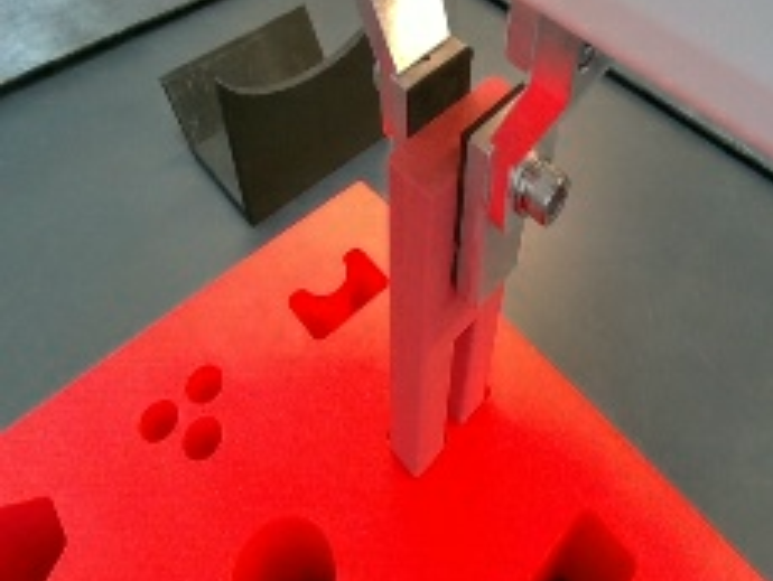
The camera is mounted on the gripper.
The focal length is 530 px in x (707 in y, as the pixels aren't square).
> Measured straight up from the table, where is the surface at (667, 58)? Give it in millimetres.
About 191 mm.
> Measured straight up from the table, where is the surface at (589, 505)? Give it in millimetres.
About 50 mm.
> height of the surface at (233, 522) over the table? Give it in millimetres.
About 50 mm.
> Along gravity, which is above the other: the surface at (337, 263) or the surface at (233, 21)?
The surface at (337, 263).
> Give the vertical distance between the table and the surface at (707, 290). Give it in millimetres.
About 0 mm.
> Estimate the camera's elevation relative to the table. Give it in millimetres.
About 224 mm.
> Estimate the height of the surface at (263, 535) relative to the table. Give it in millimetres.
About 46 mm.
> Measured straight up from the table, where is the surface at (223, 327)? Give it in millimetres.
About 50 mm.
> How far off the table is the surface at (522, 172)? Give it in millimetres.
About 157 mm.
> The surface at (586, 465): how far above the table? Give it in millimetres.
About 50 mm.
